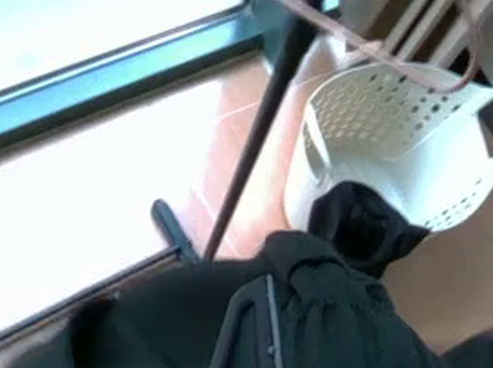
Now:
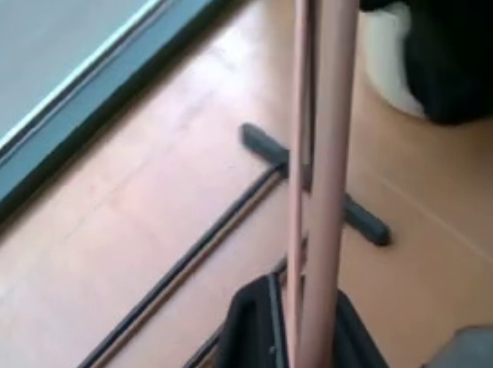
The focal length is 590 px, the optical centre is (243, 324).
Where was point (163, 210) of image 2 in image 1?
[53, 248]
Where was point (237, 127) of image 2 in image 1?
[151, 198]
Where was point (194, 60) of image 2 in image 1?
[135, 114]
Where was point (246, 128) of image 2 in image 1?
[158, 204]
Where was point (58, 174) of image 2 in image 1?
out of view
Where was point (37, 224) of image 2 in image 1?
out of view
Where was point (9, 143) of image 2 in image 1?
out of view
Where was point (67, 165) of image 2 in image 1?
out of view
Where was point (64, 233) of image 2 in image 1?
out of view
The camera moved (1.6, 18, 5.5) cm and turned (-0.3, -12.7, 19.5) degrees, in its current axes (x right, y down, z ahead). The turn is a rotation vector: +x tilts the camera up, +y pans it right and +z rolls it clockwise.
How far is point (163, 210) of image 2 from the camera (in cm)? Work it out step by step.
In image 1: (53, 248)
Lens distortion: small
With the camera's turn undone = (53, 248) rotated by (0.3, 12.7, -19.5) degrees = (173, 292)
Shift in y = 292 - 210 = 82 px
Pixels from centre = 292 - 324 = -32 px
Depth = (focal length · move down - pixels from centre · move ahead) / shift = (590 · 18 - (-32) · 5.5) / 82 = (10620 - (-176)) / 82 = 10796 / 82 = 131.7 cm
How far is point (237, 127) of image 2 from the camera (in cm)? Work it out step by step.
In image 1: (151, 198)
Lens distortion: small
With the camera's turn undone = (151, 198) rotated by (0.3, 12.7, -19.5) degrees = (243, 212)
Shift in y = 212 - 127 = 85 px
Pixels from centre = 212 - 324 = -112 px
Depth = (focal length · move down - pixels from centre · move ahead) / shift = (590 · 18 - (-112) · 5.5) / 85 = (10620 - (-616)) / 85 = 11236 / 85 = 132.2 cm
